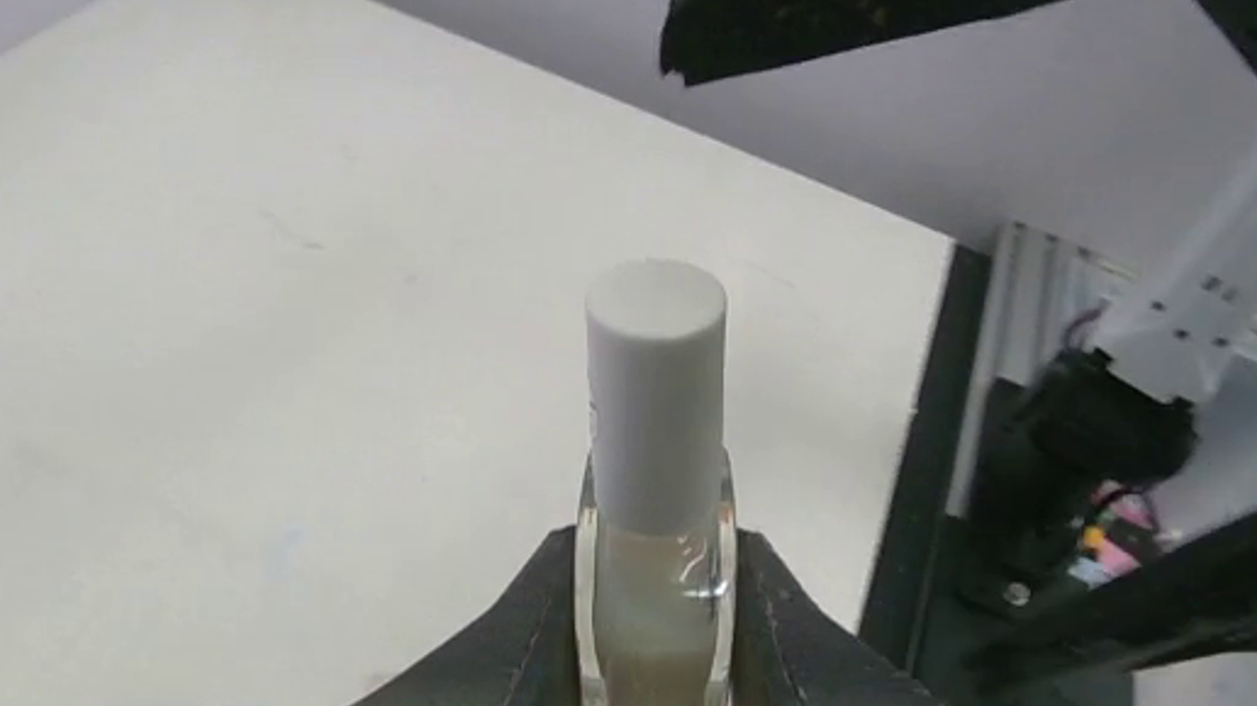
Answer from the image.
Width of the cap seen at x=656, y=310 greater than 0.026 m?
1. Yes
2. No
2. No
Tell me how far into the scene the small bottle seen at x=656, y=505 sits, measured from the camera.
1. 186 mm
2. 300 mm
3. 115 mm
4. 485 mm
3. 115 mm
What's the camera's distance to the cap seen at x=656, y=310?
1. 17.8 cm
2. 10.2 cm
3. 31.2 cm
2. 10.2 cm
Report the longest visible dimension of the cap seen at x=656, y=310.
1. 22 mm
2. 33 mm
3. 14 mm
2. 33 mm
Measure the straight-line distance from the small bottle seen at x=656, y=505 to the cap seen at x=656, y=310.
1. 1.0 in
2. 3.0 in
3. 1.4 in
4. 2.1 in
1. 1.0 in
